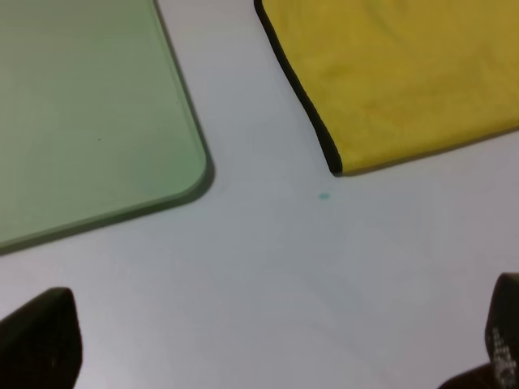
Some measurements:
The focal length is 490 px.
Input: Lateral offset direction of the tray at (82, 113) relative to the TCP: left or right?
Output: Left
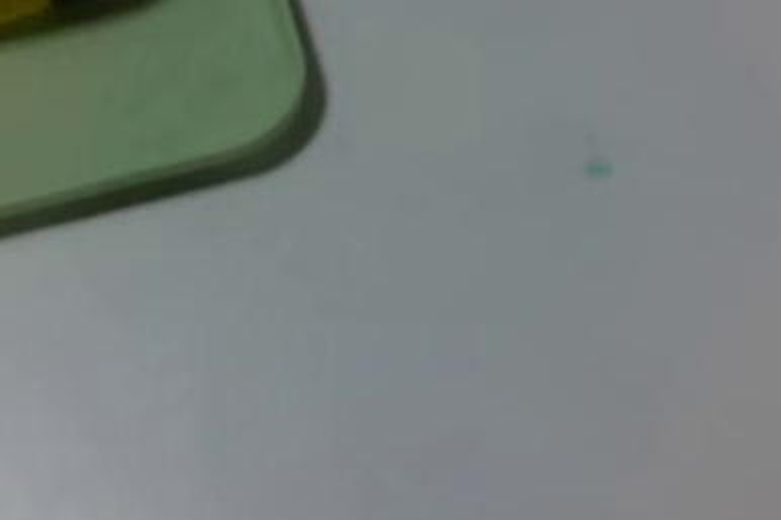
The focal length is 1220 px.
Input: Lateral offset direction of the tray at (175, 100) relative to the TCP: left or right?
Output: Left
